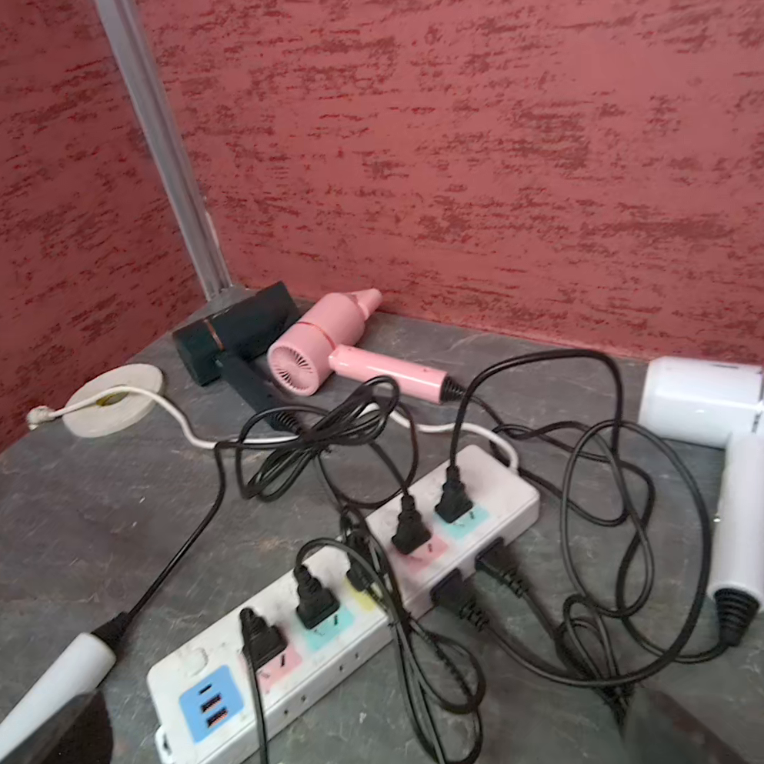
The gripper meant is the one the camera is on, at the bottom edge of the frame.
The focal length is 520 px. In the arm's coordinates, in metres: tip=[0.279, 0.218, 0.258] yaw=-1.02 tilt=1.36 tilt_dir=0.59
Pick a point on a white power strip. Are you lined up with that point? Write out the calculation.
White power strip: pixel (195, 680)
Going straight down, the gripper lands: below the picture
Gap right in the picture ≈ -0.154 m
Gap up in the picture ≈ 0.127 m
Picture right, in the arm's axes = (cos(yaw), sin(yaw)) = (cos(-1.02), sin(-1.02)) = (0.523, -0.852)
Picture up, in the arm's axes = (-sin(yaw), cos(yaw)) = (0.852, 0.523)
Move = gap right × picture right + gap up × picture up = -0.154 × (0.523, -0.852) + 0.127 × (0.852, 0.523) = (0.028, 0.198) m
New position = tip + move = (0.279, 0.218) + (0.028, 0.198) = (0.307, 0.416) m
Distance to move = √(0.028² + 0.198²) = 0.200 m
Lined up (within 0.02 m)? 0.200 ≥ 0.02, so no
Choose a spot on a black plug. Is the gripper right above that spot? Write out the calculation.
Black plug: pixel (318, 606)
Going straight down, the gripper lands: below the picture
Gap right in the picture ≈ -0.071 m
Gap up in the picture ≈ 0.163 m
Picture right, in the arm's axes = (cos(yaw), sin(yaw)) = (cos(-1.02), sin(-1.02)) = (0.523, -0.852)
Picture up, in the arm's axes = (-sin(yaw), cos(yaw)) = (0.852, 0.523)
Move = gap right × picture right + gap up × picture up = -0.071 × (0.523, -0.852) + 0.163 × (0.852, 0.523) = (0.102, 0.146) m
New position = tip + move = (0.279, 0.218) + (0.102, 0.146) = (0.381, 0.364) m
Distance to move = √(0.102² + 0.146²) = 0.178 m
Lined up (within 0.02 m)? 0.178 ≥ 0.02, so no
